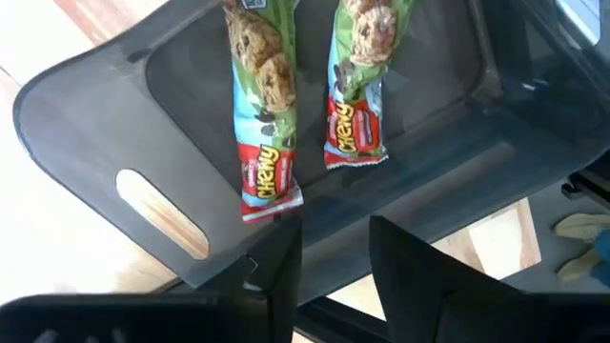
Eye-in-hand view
Query: The grey bin at pixel (86, 124): more than 40 cm from the lens or not?
Result: No.
Query: pixel (186, 51) vs pixel (138, 230), which is further away
Result: Pixel (138, 230).
Query: Using depth, how far is pixel (503, 211) from the grey bin at pixel (86, 124)? Report lengths in centimeters.
Result: 30.8 cm.
